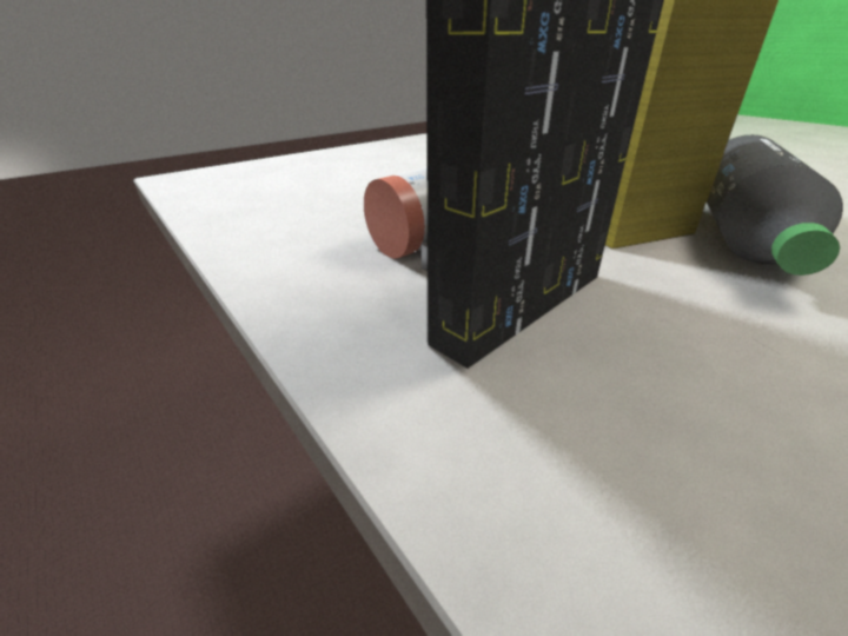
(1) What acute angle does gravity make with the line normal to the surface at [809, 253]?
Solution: ~90 degrees.
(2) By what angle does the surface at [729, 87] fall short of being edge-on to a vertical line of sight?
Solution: ~0 degrees.
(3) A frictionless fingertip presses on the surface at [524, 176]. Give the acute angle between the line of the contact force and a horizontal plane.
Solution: ~0 degrees.
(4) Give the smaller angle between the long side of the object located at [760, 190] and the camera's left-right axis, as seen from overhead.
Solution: ~69 degrees.
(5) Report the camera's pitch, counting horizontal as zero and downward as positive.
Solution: ~33 degrees.
